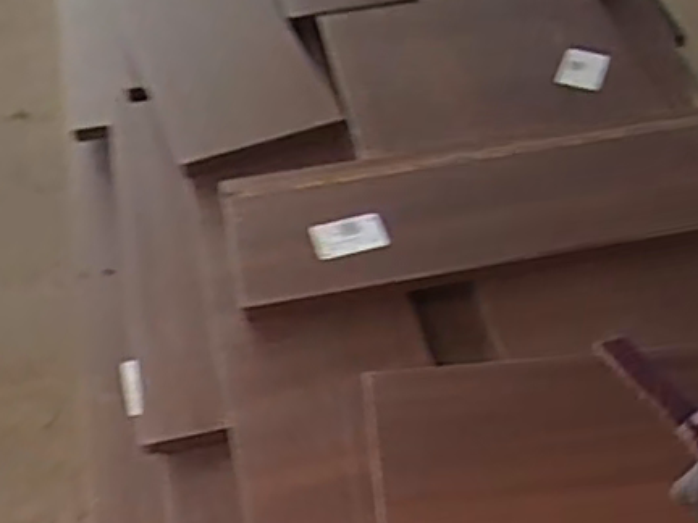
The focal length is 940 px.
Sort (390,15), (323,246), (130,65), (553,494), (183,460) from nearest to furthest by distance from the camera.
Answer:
(553,494)
(183,460)
(323,246)
(130,65)
(390,15)

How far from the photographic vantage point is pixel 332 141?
93.5 cm

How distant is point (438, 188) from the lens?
89.4 cm

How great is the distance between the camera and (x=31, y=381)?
170.0 cm

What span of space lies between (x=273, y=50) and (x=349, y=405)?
0.448 m

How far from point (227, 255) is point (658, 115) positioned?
1.598 feet

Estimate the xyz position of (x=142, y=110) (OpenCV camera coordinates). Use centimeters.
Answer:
(-21.9, -16.0, 101.0)

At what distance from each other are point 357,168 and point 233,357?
0.233m

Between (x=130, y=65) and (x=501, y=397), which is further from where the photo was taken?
(x=130, y=65)

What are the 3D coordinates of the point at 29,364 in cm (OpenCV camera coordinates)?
(-57.6, 18.5, 171.1)

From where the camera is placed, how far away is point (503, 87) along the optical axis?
1.003m

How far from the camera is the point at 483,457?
691mm

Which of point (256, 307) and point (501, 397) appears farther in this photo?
point (256, 307)

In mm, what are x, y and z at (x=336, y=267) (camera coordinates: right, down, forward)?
(-11, 5, 827)

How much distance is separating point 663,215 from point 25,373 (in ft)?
4.056

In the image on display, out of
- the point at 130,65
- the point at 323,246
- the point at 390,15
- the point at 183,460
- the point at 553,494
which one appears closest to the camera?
the point at 553,494

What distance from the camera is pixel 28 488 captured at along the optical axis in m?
1.548

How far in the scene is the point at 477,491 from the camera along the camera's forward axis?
673 mm

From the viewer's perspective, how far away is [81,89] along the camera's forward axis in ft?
3.440

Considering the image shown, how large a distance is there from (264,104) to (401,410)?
0.462 metres

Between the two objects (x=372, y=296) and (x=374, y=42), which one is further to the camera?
(x=374, y=42)

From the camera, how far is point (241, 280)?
834mm

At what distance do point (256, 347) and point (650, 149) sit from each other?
45.8 centimetres
